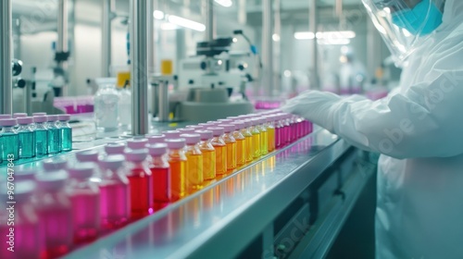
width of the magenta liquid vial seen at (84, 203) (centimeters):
2
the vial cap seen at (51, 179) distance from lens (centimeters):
52
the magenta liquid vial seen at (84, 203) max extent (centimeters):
6
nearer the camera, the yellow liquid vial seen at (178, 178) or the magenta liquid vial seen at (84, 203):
magenta liquid vial
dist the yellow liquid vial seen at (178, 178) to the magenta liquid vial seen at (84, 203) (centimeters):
14
